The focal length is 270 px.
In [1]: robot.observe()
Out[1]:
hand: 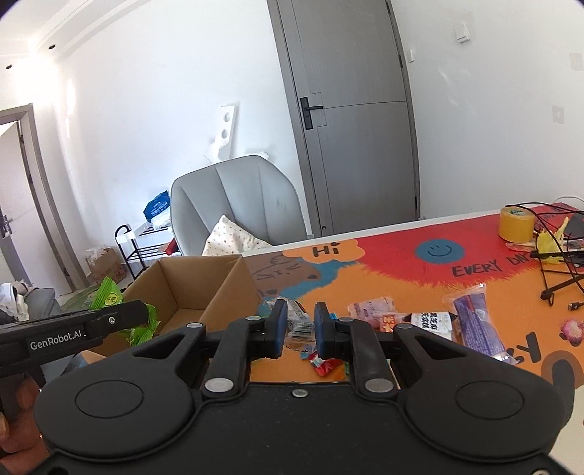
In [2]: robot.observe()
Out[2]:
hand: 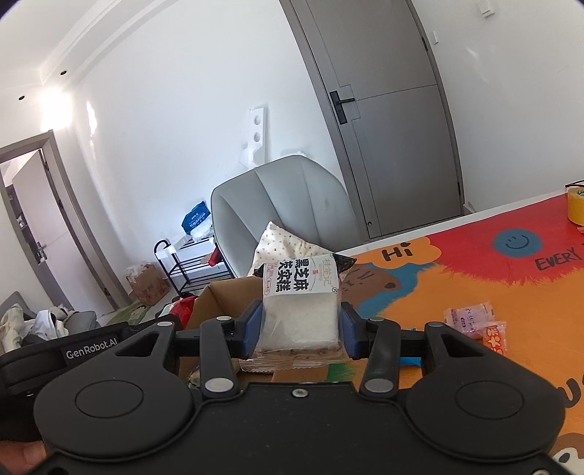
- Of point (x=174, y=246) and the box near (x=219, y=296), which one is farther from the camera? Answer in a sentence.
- Of the pair the box near (x=219, y=296) and point (x=174, y=246), the one farther out is point (x=174, y=246).
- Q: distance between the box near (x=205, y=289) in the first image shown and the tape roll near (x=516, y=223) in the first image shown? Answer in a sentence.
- The vector from the box near (x=205, y=289) in the first image shown to the tape roll near (x=516, y=223) in the first image shown has a length of 0.56 m.
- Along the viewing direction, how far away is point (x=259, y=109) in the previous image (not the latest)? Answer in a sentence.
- The scene depth at point (x=259, y=109) in the previous image (not the latest) is 1.71 m.
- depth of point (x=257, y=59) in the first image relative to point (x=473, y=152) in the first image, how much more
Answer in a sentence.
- How much farther point (x=257, y=59) in the first image is than point (x=473, y=152) in the first image from the camera: 0.49 m.
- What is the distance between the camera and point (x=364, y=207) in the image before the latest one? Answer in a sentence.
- Judging by eye, point (x=364, y=207) in the image before the latest one is 2.00 m from the camera.
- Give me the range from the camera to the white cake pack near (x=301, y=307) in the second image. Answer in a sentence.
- The distance from the camera to the white cake pack near (x=301, y=307) in the second image is 0.13 m.
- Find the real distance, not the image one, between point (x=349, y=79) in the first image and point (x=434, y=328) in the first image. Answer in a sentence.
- The Euclidean distance from point (x=349, y=79) in the first image to point (x=434, y=328) in the first image measures 1.81 m.
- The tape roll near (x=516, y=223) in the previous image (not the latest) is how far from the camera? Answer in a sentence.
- Along the camera's viewing axis, the tape roll near (x=516, y=223) in the previous image (not the latest) is 0.39 m out.
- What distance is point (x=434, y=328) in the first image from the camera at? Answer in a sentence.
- Point (x=434, y=328) in the first image is at a depth of 0.26 m.
